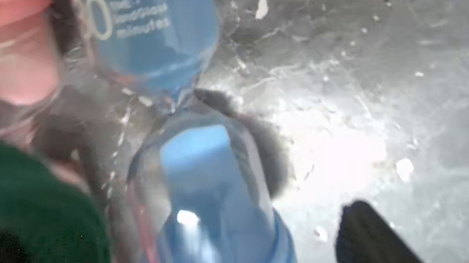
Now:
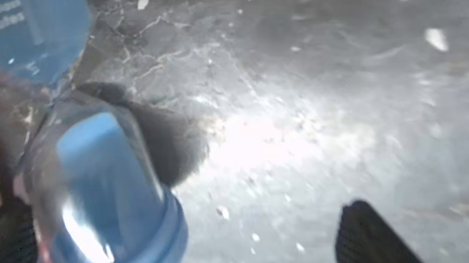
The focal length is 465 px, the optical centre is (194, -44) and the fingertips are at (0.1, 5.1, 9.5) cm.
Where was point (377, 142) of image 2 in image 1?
out of view
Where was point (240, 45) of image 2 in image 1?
[360, 64]
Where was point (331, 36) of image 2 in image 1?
[459, 64]
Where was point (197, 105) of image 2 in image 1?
[306, 122]
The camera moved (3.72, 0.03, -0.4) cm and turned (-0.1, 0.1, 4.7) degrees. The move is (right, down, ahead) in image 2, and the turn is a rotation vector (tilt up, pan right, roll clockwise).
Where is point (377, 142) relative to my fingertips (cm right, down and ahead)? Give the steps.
Match in image 1: out of view, so can't triangulate
Depth ≈ 13.9 cm
Right of the camera ≈ 5.5 cm
Down from the camera ≈ 5.2 cm
Offset = (right, down, depth) - fingertips = (5.5, 5.2, 13.9) - (0.1, 5.1, 9.5) = (5.4, 0.1, 4.4) cm
Would closing now pinch that exact spot? no
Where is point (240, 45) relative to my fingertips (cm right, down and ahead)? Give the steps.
Match in image 1: (360, 64)
Lens distortion: small
With the camera's turn undone = (360, 64) rotated by (0.1, -0.1, -4.7) degrees = (367, 49)
Shift in x = 367 - 240 = 127 px
Pixels from centre = 367 - 194 = 173 px
Depth = (focal length × move right - pixels from centre × move ahead) / shift = (465 × 3.72 - 173 × (-0.4)) / 127 = (1729.8 - (-69.2)) / 127 = 1799 / 127 = 14.2 cm
Right of the camera ≈ 1.4 cm
Down from the camera ≈ 2.5 cm
Offset = (right, down, depth) - fingertips = (1.4, 2.5, 14.2) - (0.1, 5.1, 9.5) = (1.3, -2.6, 4.7) cm
Would closing now pinch that exact spot? no
